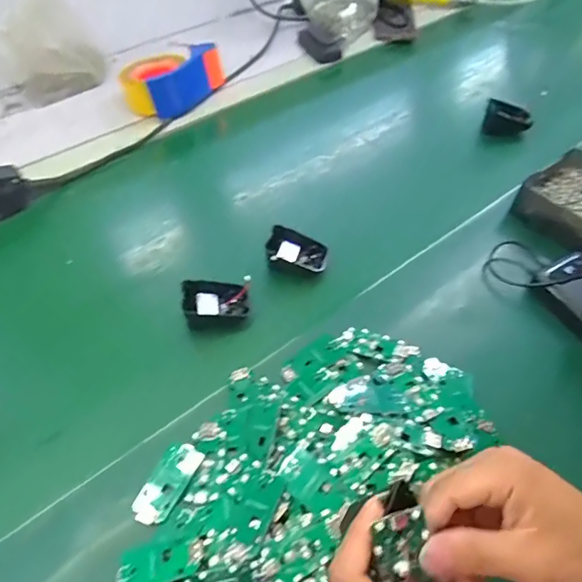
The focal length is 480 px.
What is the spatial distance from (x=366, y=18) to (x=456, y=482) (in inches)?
35.42

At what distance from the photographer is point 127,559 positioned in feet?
1.173

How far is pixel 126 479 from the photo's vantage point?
0.406m

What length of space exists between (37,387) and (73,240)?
13.28 inches

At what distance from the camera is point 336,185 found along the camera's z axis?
4.783ft

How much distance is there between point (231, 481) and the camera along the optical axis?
38.8 cm

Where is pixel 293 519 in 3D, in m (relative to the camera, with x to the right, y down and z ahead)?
(0.002, 0.172, 0.361)

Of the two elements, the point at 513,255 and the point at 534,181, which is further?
the point at 534,181

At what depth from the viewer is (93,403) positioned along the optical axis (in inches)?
41.69

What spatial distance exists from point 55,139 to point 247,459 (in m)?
0.638

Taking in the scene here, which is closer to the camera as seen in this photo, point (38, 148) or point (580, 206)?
point (580, 206)

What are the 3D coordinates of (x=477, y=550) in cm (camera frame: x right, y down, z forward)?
(10.0, 14.0, 25.8)

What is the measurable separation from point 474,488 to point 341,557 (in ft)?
0.273

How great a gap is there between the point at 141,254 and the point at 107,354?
0.783 ft

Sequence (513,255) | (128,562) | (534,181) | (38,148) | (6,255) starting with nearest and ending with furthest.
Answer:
(128,562) < (513,255) < (534,181) < (38,148) < (6,255)

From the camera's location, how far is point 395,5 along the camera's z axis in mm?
988

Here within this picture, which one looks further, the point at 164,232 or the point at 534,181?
the point at 164,232

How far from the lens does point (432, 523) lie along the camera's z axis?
10.52 inches

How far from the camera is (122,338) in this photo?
1.082 metres

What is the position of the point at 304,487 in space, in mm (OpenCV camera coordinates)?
(10, 150, 365)

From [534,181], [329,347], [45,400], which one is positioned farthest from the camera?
[45,400]

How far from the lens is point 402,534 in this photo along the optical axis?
0.263 meters

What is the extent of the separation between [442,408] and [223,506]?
0.657ft
